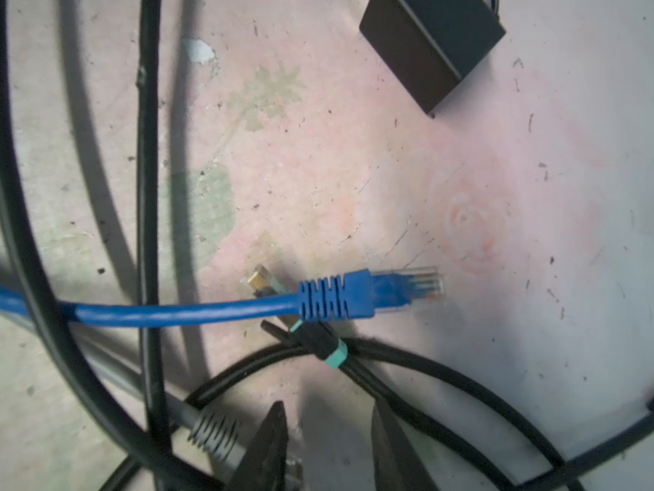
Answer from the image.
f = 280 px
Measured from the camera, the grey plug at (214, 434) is 8.8 centimetres away.
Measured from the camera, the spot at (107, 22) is 10.7 centimetres away.
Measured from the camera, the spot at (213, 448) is 9.4 centimetres away.
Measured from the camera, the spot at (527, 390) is 13.6 centimetres away.
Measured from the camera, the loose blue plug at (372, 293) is 7.9 centimetres away.
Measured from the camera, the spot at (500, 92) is 14.9 centimetres away.
